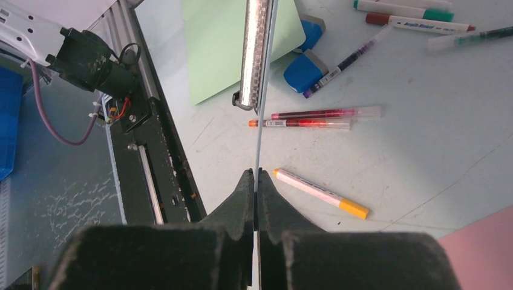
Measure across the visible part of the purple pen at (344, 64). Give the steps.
Actual span ≈ 14.3 cm
Endpoints: (305, 97), (391, 26)
Span in the image = √((391 - 305)² + (97 - 26)²) = 112 px
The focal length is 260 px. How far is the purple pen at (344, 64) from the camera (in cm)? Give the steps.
Distance from the camera = focal length × actual span / span in the image = 260 × 14.3 / 112 = 33.2 cm
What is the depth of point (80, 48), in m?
0.408
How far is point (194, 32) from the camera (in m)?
0.508
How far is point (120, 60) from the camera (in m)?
0.556
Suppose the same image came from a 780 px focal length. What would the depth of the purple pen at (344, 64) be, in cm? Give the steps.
Distance from the camera = focal length × actual span / span in the image = 780 × 14.3 / 112 = 99.6 cm
